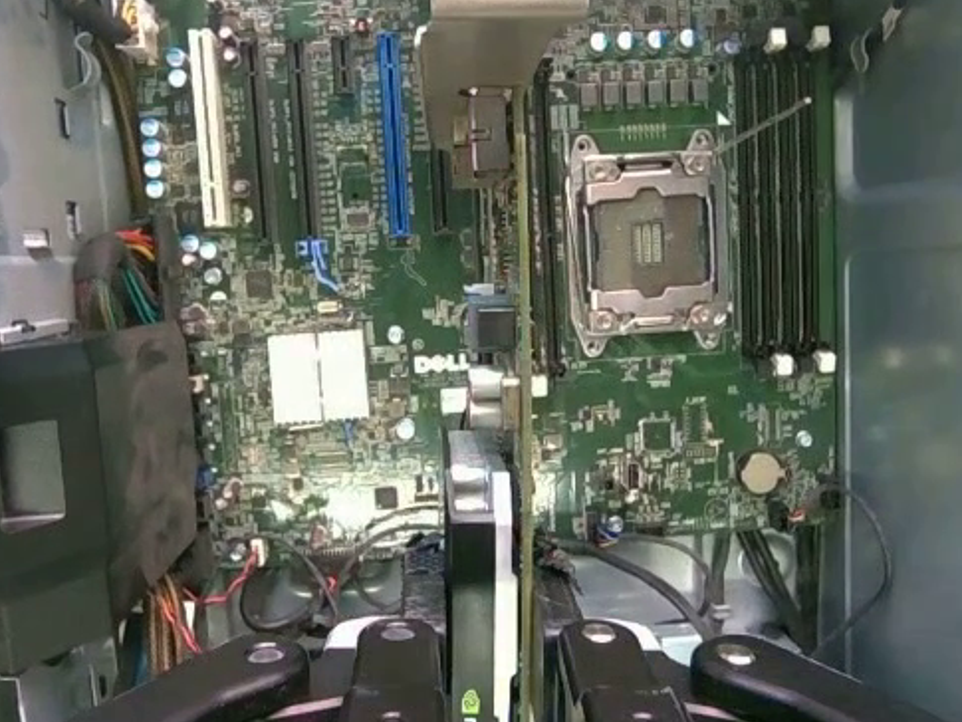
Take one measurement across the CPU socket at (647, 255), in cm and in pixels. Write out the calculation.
True span ≈ 8.5 cm
Endpoints: (644, 153), (650, 331)
Span in the image = √((650 - 644)² + (331 - 153)²) = 178 px
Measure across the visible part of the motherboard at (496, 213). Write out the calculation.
True span ≈ 31.6 cm
Endpoints: (170, 233), (830, 194)
Span in the image = √((830 - 170)² + (233 - 194)²) = 661 px
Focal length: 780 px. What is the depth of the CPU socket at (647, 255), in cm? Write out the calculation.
Distance from the camera = focal length · true span / span in the image = 780 · 8.5 / 178 = 37.2 cm
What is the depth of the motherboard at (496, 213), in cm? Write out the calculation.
Distance from the camera = focal length · true span / span in the image = 780 · 31.6 / 661 = 37.3 cm
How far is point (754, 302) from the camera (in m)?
0.38
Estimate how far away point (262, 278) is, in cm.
37.0
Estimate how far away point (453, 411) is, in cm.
38.0
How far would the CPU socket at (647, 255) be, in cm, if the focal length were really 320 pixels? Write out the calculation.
Distance from the camera = focal length · true span / span in the image = 320 · 8.5 / 178 = 15.3 cm
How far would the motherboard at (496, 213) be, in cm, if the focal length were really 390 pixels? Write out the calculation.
Distance from the camera = focal length · true span / span in the image = 390 · 31.6 / 661 = 18.6 cm
